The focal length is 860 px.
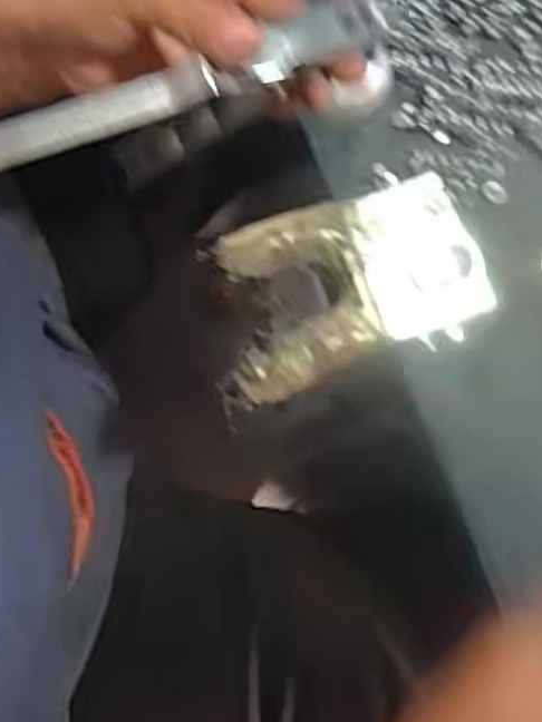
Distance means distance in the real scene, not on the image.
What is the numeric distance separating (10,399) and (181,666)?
285 millimetres

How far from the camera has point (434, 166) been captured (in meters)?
0.442

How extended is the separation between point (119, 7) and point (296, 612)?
0.397 m

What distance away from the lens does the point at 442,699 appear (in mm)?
315

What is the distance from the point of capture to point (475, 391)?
45.9cm

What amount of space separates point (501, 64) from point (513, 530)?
0.239m

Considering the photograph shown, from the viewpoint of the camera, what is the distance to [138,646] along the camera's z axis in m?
0.579

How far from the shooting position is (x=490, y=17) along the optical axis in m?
0.443

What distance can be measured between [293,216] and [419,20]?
0.451ft

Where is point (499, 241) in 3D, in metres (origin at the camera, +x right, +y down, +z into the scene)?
(0.120, -0.064, 0.445)

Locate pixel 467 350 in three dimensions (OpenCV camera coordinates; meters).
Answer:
(0.103, -0.008, 0.458)

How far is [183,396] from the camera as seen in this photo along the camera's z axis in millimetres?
619

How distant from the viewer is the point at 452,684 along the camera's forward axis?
0.314 metres

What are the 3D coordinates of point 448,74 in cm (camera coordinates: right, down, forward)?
(9.7, -15.5, 44.2)

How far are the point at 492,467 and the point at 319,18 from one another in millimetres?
252

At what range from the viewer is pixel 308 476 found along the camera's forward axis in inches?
23.62

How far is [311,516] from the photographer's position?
1.947ft
